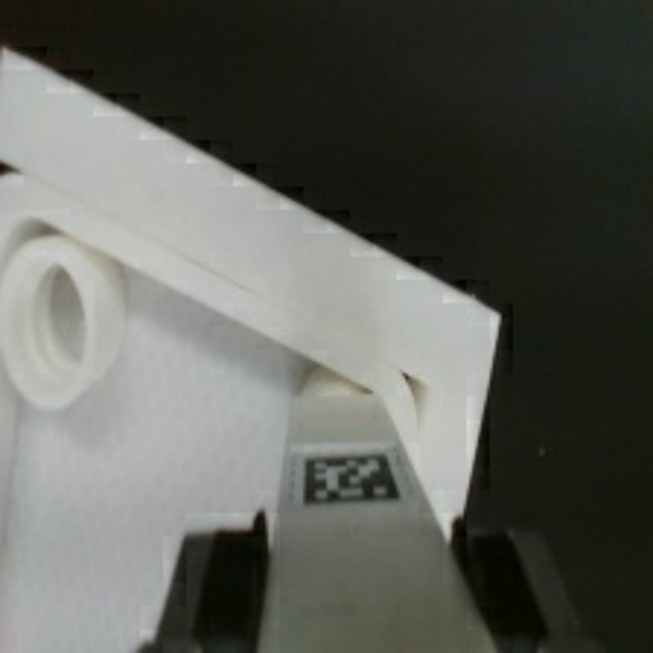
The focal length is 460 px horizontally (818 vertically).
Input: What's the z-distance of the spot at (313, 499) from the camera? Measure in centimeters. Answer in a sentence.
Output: The spot at (313, 499) has a depth from the camera of 9.4 centimeters.
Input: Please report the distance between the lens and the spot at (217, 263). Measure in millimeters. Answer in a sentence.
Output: The camera is separated from the spot at (217, 263) by 160 millimeters.
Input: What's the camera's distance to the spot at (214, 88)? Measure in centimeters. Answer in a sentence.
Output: Along the camera's viewing axis, the spot at (214, 88) is 17.8 centimeters out.
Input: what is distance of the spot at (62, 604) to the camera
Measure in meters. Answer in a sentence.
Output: The distance between the lens and the spot at (62, 604) is 0.192 meters.
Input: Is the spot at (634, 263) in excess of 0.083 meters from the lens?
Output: yes
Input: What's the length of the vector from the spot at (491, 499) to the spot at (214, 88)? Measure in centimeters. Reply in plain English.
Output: Straight-line distance, the spot at (491, 499) to the spot at (214, 88): 14.8 centimeters.
